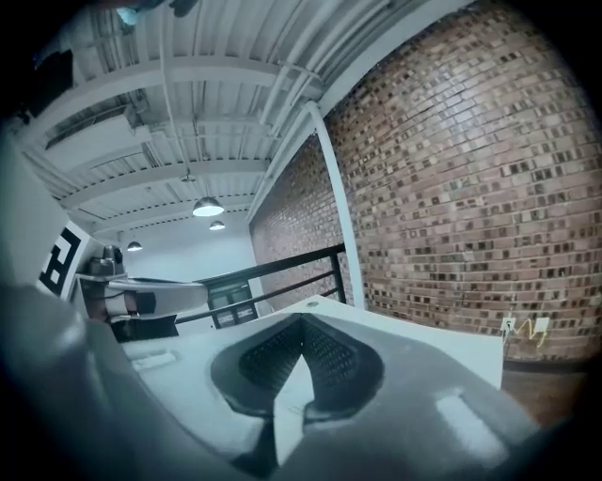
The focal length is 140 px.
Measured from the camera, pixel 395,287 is 99.4 centimetres away.
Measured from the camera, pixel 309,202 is 181.5 centimetres away.
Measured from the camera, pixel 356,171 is 112.4 centimetres away.
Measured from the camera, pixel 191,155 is 185.9 centimetres away.
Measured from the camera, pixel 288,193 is 227.8 centimetres away.
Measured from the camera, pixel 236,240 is 541.1 centimetres away.
